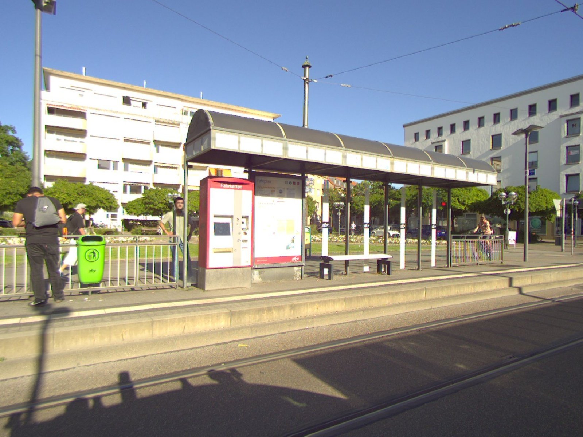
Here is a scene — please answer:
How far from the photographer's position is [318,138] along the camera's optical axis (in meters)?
6.35

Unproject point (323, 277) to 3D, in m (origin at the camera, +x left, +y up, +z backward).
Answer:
(-0.68, -1.22, -7.71)

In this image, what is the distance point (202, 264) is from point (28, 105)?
3518mm

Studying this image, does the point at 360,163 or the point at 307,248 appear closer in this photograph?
the point at 360,163

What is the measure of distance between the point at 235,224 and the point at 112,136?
45.8 metres

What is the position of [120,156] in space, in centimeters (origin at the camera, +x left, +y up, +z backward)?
(2224, 770, -4561)

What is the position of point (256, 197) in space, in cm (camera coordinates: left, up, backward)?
(71, 41, -722)

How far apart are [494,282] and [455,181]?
10.7 feet

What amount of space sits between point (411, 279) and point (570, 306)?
2.83 m

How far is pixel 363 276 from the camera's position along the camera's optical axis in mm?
8026

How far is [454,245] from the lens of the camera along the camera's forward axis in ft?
77.6

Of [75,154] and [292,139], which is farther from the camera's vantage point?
[75,154]

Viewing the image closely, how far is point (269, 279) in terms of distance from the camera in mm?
7386

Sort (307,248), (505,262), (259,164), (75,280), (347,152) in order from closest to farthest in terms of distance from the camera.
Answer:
(75,280)
(347,152)
(259,164)
(505,262)
(307,248)

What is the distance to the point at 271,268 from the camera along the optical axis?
7.43 m

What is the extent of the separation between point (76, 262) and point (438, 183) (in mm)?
9368

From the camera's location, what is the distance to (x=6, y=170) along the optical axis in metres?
27.3

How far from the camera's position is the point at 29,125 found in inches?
205

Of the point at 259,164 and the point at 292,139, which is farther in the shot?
the point at 259,164

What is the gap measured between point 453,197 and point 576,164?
1439 cm

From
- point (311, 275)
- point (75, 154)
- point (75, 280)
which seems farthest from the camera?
point (75, 154)

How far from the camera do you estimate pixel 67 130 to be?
42431 mm

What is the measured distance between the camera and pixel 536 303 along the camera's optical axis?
7194mm
